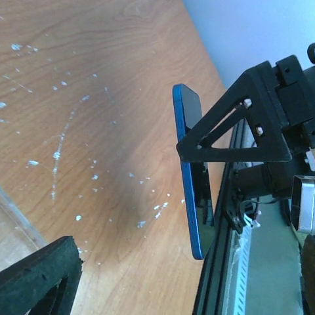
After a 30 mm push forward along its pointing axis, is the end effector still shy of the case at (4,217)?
Yep

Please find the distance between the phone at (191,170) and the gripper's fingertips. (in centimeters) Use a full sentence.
Measured from the fingertips, the phone at (191,170) is 11.1 cm away.

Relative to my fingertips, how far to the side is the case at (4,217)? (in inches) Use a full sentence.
Taken left-right from the claw, the case at (4,217) is located 4.7 in to the left.

